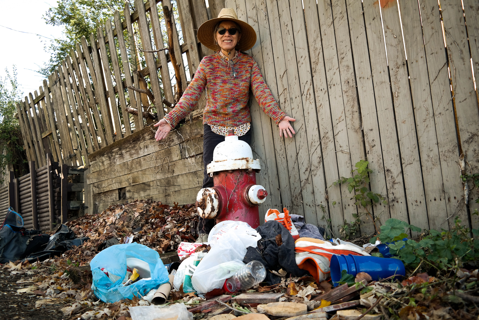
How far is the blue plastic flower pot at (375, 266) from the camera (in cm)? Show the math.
Opposite edges: (355, 267), (405, 270)
Real size across the view: about 27.2 cm
Apparent size = sqrt((405 - 355)^2 + (270 - 267)^2) = 50 px
Focal length: about 320 px
Distance = focal length * real size / apparent size = 320 * 27.2 / 50 = 174.1 cm
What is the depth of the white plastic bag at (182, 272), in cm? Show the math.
Opposite edges: (193, 256), (175, 289)
Real size across the view: about 27.2 cm
Apparent size = sqrt((193 - 175)^2 + (289 - 256)^2) = 38 px
Distance = focal length * real size / apparent size = 320 * 27.2 / 38 = 229.1 cm
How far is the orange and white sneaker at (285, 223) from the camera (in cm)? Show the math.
Opposite edges: (265, 215), (299, 237)
Real size across the view: about 32.4 cm
Apparent size = sqrt((299 - 265)^2 + (237 - 215)^2) = 40 px
Distance = focal length * real size / apparent size = 320 * 32.4 / 40 = 259.2 cm
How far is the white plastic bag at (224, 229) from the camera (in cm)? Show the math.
Opposite edges: (208, 242), (246, 222)
Real size across the view: about 34.9 cm
Apparent size = sqrt((246 - 208)^2 + (242 - 222)^2) = 43 px
Distance = focal length * real size / apparent size = 320 * 34.9 / 43 = 259.7 cm
